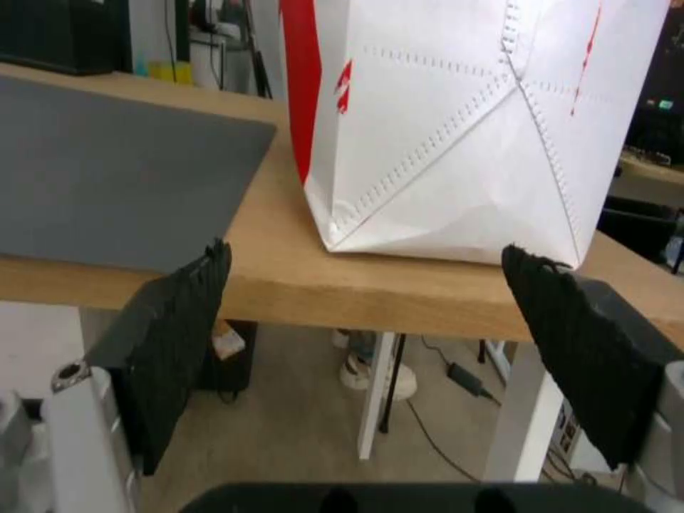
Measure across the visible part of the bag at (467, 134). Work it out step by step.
Physical size ~ 22.4 cm
Edges: (291, 134), (625, 134)
Apparent size = 625 - 291 = 334 px
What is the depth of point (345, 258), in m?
0.216
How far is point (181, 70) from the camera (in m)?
1.007
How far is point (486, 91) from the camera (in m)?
0.201
